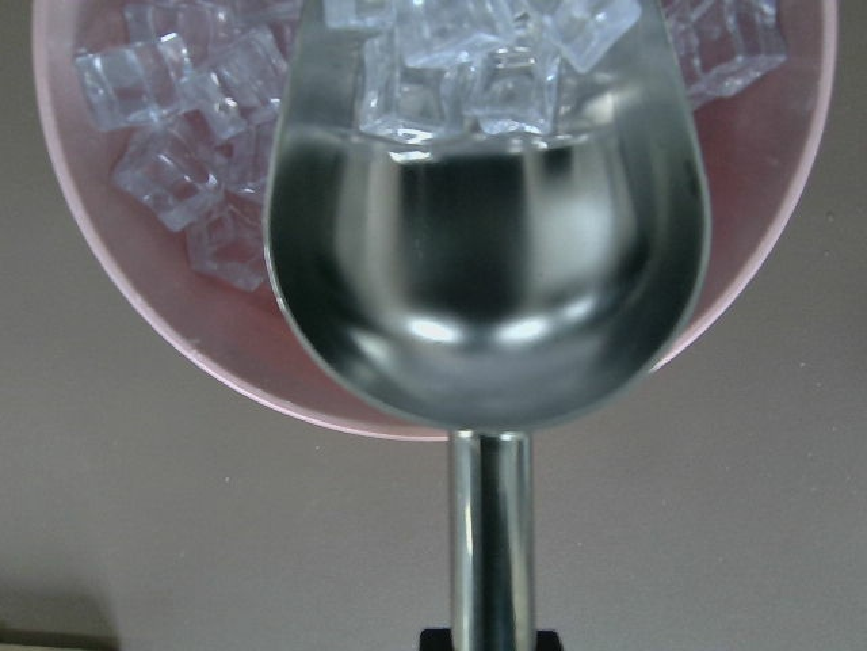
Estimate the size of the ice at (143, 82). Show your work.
True size ≈ 2.9 cm
Opposite edges: (86, 95), (186, 73)
Size in pixels = √((186 − 86)² + (95 − 73)²) = 102 px
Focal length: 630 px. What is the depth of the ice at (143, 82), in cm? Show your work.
Depth = focal length × true size / size in pixels = 630 × 2.9 / 102 = 17.9 cm
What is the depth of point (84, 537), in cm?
26.7
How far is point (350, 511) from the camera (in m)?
0.26
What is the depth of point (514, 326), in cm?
14.3
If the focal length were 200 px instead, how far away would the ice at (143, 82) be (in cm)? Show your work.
Depth = focal length × true size / size in pixels = 200 × 2.9 / 102 = 5.7 cm
